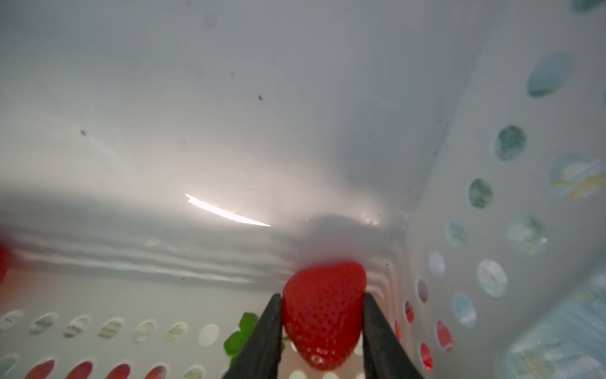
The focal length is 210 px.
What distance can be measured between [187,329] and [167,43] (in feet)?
0.378

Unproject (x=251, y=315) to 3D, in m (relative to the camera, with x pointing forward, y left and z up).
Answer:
(0.113, 0.032, -0.065)

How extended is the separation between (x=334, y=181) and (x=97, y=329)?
0.415 feet

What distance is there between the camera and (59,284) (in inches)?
4.08

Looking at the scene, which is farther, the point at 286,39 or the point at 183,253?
the point at 183,253

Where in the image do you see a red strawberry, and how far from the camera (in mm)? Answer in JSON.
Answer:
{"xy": [323, 315], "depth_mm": 84}

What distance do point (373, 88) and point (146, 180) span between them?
3.49 inches

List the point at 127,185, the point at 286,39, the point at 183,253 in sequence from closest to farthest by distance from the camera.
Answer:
1. the point at 286,39
2. the point at 127,185
3. the point at 183,253

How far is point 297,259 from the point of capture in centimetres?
10.7

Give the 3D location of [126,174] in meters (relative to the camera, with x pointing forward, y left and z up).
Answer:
(0.080, 0.070, 0.004)

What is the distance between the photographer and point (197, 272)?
0.110 m

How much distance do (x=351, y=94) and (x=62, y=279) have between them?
0.158 m

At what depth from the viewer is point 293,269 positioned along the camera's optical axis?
0.110m

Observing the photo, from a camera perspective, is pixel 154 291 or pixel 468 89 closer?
pixel 468 89

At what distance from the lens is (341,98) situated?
2.74 inches

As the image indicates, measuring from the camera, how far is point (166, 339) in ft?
0.331

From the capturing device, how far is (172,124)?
2.83 inches

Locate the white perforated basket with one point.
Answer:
[492, 184]

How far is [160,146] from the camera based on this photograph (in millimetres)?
75
